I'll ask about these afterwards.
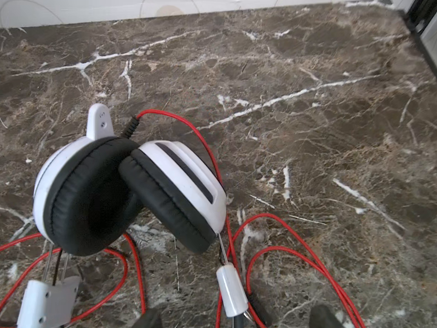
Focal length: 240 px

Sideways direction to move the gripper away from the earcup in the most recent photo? Right
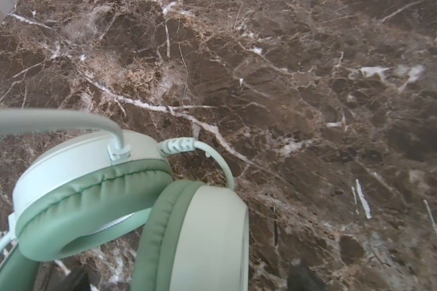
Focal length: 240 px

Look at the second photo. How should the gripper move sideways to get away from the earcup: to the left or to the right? Right
